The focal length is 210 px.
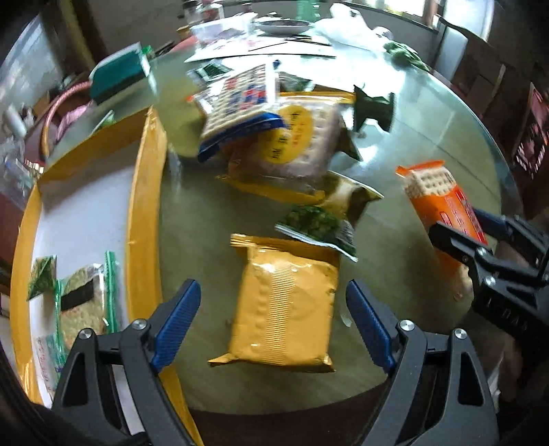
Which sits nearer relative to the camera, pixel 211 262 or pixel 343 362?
pixel 343 362

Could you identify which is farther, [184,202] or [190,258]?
[184,202]

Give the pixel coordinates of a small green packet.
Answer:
[41,278]

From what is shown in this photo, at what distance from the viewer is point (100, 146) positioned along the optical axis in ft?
0.566

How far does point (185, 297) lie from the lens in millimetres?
93

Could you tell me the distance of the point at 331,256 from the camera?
0.118 metres

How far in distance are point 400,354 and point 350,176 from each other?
6.70 inches

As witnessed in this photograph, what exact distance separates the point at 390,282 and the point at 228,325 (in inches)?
5.22

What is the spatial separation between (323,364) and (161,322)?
0.078 m

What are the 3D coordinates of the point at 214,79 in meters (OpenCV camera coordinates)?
(-0.081, -0.206, 0.235)

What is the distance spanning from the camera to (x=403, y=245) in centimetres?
16.1

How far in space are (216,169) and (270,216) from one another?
0.263ft

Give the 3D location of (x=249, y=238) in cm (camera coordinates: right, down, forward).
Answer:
(-1.3, 0.7, 12.3)

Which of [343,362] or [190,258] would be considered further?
[190,258]

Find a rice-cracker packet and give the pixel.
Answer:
[82,302]

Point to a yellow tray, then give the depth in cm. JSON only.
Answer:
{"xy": [144, 192], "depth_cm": 12.6}

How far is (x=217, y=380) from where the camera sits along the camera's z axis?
0.124 meters

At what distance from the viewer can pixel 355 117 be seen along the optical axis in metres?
0.181

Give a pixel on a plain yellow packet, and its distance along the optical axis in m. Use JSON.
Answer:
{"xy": [285, 309], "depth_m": 0.099}

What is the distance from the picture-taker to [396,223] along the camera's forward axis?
0.560 feet

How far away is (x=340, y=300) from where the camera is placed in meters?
0.147
